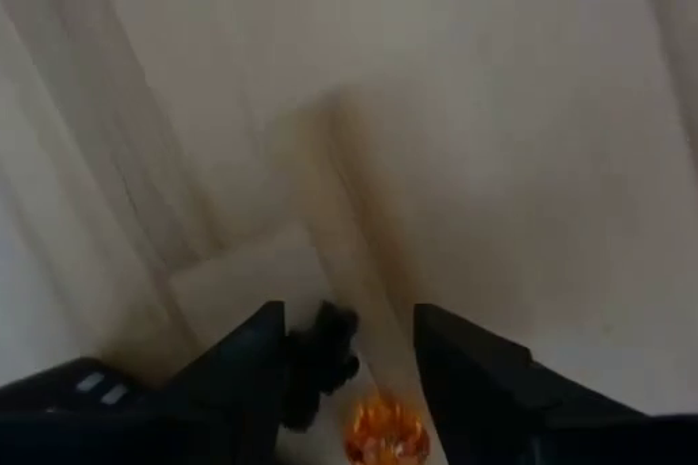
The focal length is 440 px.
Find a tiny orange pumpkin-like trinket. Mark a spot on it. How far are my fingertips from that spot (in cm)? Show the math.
Where the fingertips would meet: at (362, 324), depth ≈ 11.0 cm
Tiny orange pumpkin-like trinket: at (386, 434), depth ≈ 11.5 cm
Ahead = object depth - fingertip depth = 11.5 - 11.0 = 0.5 cm
Right of the fingertips ≈ 0.7 cm
Down from the fingertips ≈ 3.0 cm
Straight-line distance = sqrt(ahead^2 + right^2 + down^2) = sqrt(0.5^2 + 0.7^2 + 3.0^2) = 3.1 cm
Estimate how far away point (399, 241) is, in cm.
11.5
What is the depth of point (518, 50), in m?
0.103
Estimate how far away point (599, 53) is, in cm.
10.2
